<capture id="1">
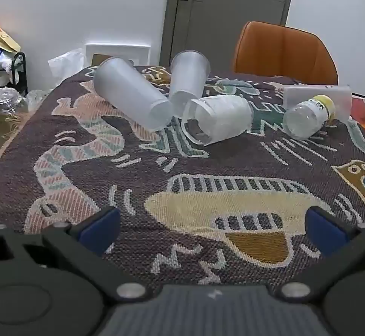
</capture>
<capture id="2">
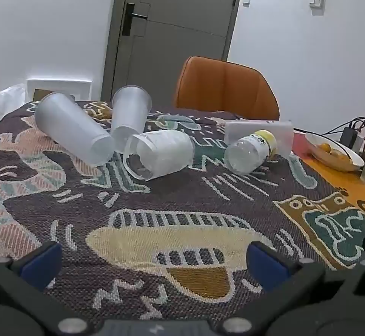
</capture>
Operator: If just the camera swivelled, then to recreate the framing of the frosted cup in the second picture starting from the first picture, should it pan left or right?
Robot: Right.
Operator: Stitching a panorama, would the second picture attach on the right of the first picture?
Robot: Yes.
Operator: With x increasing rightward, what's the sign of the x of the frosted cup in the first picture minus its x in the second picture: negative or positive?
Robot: Positive.
